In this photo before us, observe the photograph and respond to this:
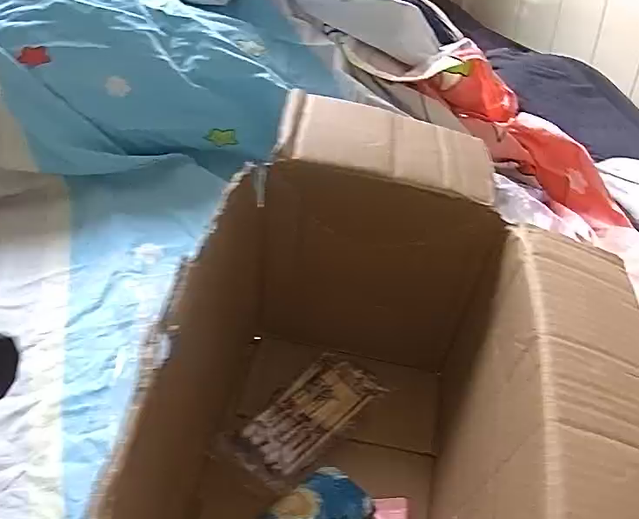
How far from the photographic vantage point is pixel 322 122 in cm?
35.7

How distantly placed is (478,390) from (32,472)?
30.0 centimetres

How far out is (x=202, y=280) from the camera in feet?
0.84

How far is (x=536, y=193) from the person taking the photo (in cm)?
62.1

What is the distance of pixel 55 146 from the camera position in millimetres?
515

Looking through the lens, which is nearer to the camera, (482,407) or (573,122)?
(482,407)

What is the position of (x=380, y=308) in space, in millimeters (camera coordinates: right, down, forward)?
(44, 34, 387)

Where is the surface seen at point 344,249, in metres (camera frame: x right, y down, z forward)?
(0.017, -0.007, 0.362)

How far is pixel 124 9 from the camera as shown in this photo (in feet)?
1.71

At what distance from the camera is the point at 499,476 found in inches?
9.15

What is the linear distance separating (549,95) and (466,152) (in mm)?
645

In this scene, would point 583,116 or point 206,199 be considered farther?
point 583,116

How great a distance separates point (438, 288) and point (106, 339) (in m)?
0.26

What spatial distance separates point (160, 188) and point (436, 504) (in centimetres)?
42.5

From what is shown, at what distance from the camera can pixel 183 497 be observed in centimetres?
27.4

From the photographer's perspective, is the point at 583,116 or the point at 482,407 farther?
the point at 583,116

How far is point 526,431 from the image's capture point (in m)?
0.22

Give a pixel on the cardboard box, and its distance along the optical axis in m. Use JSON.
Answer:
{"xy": [569, 424], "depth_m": 0.207}
